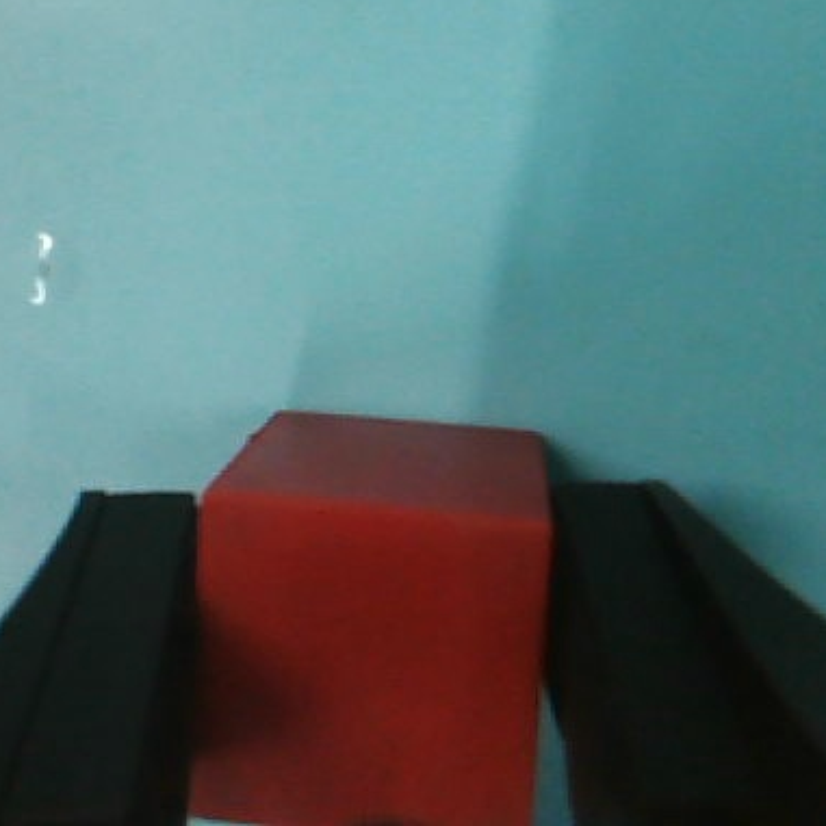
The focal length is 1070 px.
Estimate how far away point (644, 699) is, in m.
0.082
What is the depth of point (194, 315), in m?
0.151
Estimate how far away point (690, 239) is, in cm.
13.9
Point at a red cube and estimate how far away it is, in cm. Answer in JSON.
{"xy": [371, 590], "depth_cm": 10.1}
